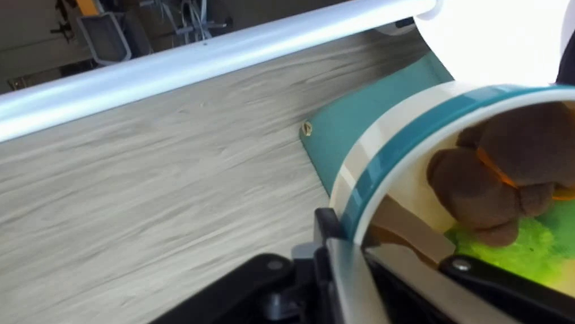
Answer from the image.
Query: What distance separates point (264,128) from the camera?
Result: roughly 147 centimeters
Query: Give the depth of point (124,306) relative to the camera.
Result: roughly 112 centimeters
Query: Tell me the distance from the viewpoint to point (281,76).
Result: roughly 158 centimeters
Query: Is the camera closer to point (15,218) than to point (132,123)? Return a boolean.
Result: true
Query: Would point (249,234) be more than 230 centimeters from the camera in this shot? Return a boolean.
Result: false
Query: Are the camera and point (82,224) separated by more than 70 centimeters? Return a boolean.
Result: true
